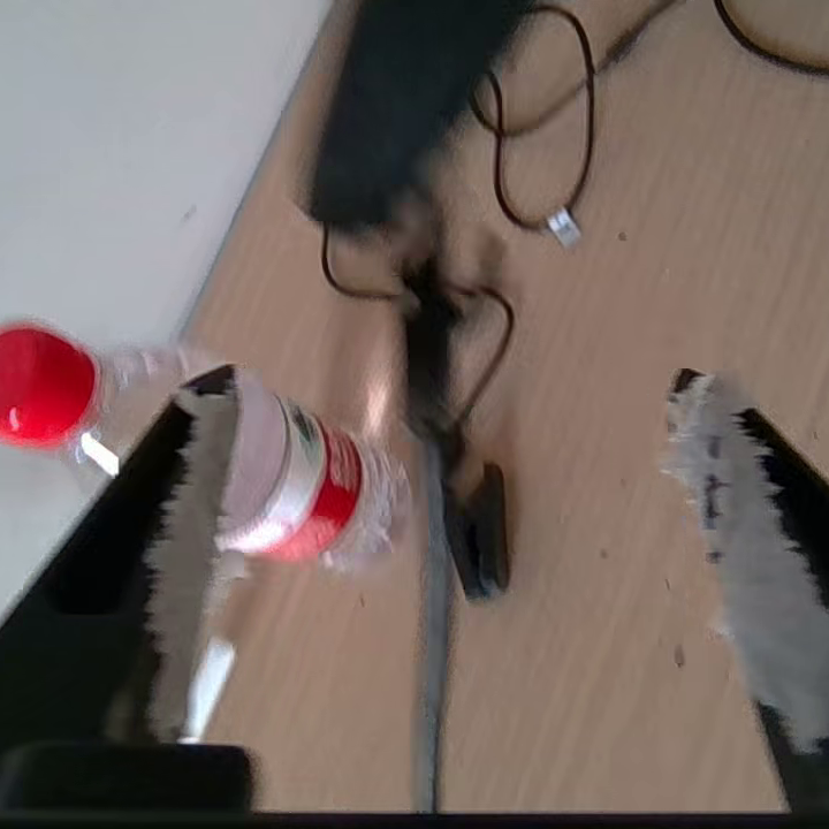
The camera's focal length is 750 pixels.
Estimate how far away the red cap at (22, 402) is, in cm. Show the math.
Actual size ≈ 3.2 cm
Edge pixels: (6, 442), (51, 331)
Apparent size = √((51 - 6)² + (442 - 331)²) = 120 px
Distance from the camera = focal length × actual size / apparent size = 750 × 3.2 / 120 = 20.0 cm
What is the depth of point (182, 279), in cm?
45.9
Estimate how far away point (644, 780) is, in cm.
28.8
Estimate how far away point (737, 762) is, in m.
0.28
